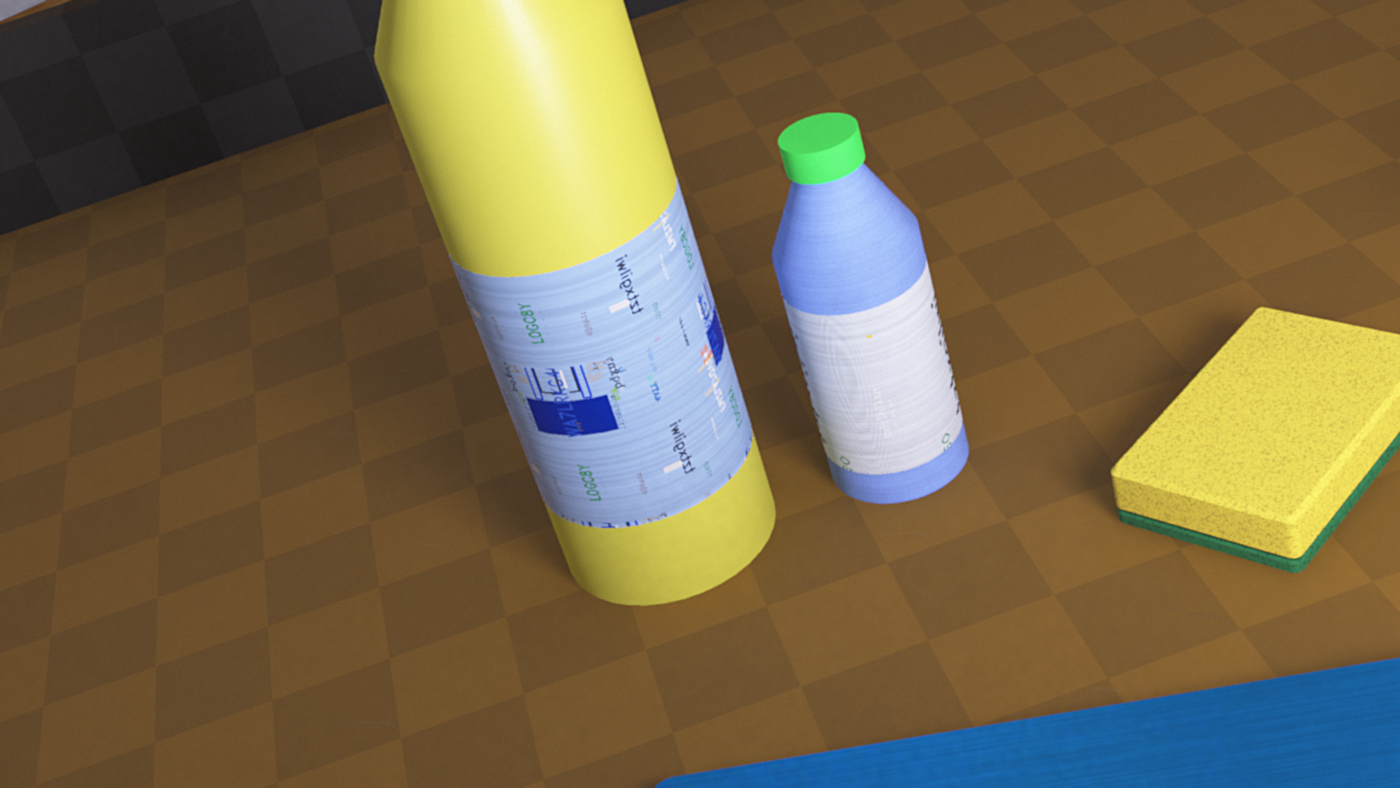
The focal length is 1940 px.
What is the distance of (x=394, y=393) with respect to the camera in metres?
0.944

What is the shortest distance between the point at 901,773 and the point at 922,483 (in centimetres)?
16.1

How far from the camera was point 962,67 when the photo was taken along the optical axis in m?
1.073

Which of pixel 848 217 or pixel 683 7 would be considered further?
pixel 683 7

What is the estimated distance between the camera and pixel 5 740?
79.7cm

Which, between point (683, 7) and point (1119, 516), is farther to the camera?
point (683, 7)

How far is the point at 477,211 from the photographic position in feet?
2.188

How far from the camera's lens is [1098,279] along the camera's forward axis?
34.12 inches

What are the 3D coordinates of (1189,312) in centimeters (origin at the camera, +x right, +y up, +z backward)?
(20.9, 3.5, -82.8)

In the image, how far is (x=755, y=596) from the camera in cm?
74.9

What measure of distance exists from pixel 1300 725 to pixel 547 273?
0.952 ft

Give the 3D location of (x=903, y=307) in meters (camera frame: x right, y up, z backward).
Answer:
(0.076, 0.032, -0.728)

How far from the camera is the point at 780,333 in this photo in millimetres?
898

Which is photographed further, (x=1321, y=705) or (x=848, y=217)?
(x=848, y=217)

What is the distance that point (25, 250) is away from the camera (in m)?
1.200

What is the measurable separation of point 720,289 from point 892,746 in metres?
0.345

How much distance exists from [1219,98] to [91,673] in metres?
0.601
